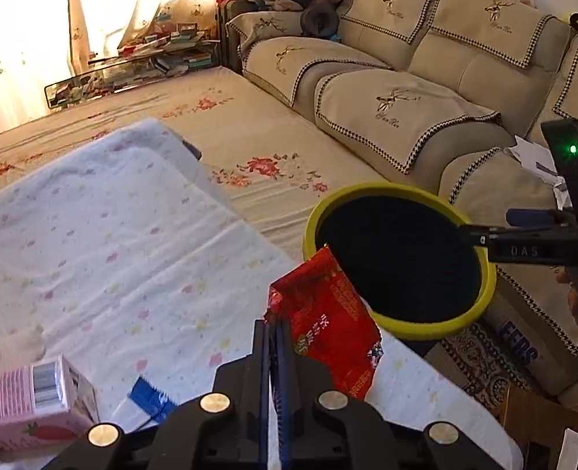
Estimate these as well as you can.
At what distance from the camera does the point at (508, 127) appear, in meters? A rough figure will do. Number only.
1.22
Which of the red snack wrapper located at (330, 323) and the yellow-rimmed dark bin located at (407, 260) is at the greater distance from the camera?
yellow-rimmed dark bin
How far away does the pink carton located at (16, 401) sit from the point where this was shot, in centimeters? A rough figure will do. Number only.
15
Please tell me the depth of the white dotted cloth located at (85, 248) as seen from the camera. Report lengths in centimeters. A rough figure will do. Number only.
30
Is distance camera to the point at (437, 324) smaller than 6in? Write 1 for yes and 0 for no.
0
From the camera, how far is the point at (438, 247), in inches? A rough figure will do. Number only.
19
